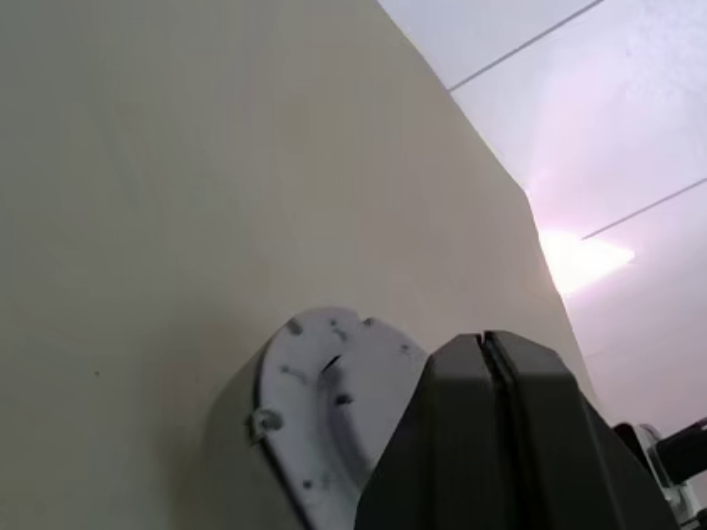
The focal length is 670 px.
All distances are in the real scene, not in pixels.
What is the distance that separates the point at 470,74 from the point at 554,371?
781 mm

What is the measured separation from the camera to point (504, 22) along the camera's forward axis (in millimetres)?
769

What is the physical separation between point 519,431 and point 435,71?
2.610 ft

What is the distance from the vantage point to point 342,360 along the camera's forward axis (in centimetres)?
19.4

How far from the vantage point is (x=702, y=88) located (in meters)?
0.80

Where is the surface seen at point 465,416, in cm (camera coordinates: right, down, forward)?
(1.2, 1.6, 6.9)

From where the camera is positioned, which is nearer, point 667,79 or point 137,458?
point 137,458

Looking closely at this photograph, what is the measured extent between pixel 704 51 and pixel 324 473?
80.7 centimetres

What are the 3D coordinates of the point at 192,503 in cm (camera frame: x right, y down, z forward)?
(-4.4, 6.6, 18.3)

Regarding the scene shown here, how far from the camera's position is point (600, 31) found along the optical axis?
76.5 cm

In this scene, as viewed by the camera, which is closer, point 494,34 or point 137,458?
point 137,458

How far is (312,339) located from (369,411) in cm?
2.7

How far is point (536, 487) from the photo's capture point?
6.1cm

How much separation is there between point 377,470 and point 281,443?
0.10 meters

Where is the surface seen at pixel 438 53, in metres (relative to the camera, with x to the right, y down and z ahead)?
(0.102, -0.253, 0.787)

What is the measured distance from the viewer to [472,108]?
32.81 inches

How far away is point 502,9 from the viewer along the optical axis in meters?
0.76

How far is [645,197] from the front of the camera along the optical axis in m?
0.91

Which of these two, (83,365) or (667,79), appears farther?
(667,79)

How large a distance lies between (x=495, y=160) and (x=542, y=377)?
87.1 cm

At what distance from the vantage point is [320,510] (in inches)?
6.27
